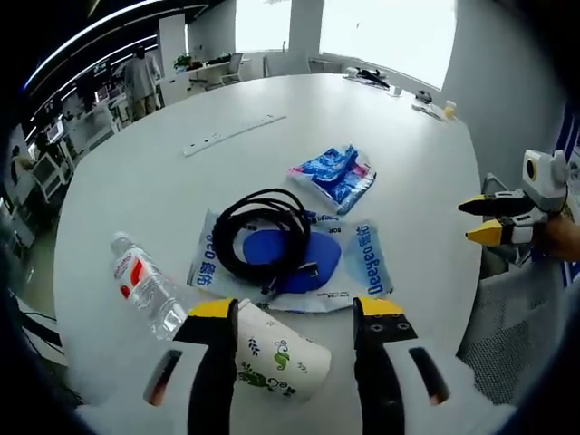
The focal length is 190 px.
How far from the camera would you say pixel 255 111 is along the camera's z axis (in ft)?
1.641

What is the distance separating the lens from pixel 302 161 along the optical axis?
337 mm

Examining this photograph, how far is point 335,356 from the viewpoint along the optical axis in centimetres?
14.6

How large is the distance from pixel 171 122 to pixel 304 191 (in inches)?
21.03

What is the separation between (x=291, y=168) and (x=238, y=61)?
296.5 centimetres

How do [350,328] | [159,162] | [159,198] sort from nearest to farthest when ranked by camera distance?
1. [350,328]
2. [159,198]
3. [159,162]

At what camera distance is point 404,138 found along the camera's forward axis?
0.469 meters

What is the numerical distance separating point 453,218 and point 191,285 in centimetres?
42.4

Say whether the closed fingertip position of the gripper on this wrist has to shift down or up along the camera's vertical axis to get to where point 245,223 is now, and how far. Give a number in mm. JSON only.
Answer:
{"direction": "up", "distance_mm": 40}

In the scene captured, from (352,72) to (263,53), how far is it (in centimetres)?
257.3

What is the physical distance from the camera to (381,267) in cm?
18.3

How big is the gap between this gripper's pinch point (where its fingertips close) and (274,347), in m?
0.045

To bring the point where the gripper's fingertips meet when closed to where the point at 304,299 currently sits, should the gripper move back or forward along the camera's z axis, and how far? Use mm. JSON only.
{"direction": "forward", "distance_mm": 54}

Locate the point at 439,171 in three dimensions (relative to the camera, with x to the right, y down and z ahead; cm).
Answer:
(35.9, -10.9, 37.1)

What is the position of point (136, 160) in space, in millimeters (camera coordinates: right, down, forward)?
(-403, -137, 342)

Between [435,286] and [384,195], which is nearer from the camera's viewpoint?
[435,286]

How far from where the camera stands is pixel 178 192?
0.275 metres

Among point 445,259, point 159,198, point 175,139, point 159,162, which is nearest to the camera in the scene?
point 445,259

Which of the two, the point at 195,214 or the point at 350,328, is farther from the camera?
the point at 195,214

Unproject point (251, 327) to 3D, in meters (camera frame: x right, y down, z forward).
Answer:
(-0.031, 0.078, 0.113)

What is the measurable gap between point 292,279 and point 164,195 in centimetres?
25.6

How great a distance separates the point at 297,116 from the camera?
0.482m

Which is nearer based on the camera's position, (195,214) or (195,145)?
(195,214)

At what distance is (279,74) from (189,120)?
121.0 centimetres

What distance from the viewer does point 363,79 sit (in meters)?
1.165

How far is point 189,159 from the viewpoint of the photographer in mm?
333

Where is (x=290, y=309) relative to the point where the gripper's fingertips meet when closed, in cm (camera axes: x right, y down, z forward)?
(-0.3, 3.9, 4.1)
